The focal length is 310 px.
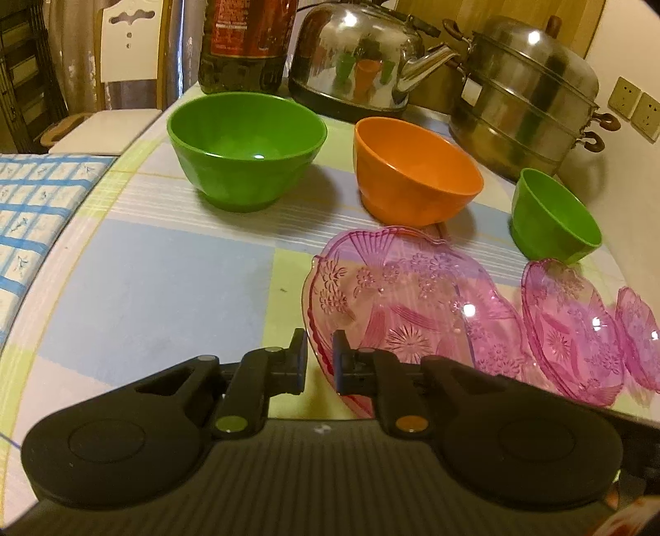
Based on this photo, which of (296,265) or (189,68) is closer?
(296,265)

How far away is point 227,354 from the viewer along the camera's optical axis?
19.6cm

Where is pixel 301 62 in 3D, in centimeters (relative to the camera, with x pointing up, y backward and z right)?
(32.9, -43.3, -3.3)

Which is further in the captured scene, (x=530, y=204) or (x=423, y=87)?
(x=423, y=87)

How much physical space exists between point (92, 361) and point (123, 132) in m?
1.118

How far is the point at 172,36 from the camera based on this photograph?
3.280 feet

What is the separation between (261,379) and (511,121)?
20.99 inches

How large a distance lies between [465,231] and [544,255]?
111 millimetres

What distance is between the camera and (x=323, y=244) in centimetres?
28.2

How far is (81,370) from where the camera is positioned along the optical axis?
0.511 ft

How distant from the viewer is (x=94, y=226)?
0.235 meters

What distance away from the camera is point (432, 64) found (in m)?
0.368

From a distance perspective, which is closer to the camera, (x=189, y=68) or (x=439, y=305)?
(x=439, y=305)

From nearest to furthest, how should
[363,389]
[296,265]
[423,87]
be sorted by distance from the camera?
[363,389] < [296,265] < [423,87]

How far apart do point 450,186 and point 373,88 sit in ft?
0.742

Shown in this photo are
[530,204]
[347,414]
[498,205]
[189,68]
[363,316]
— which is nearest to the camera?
[347,414]

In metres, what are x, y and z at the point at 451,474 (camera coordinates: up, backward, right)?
(-0.040, -0.043, 0.024)

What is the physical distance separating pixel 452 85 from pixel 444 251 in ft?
1.758

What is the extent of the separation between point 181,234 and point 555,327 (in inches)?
15.57

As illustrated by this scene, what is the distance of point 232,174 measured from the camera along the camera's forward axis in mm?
225

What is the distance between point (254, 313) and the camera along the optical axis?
8.72 inches

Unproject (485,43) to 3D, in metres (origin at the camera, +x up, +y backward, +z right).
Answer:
(0.367, -0.365, 0.275)

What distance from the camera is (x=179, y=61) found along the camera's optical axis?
116.6cm
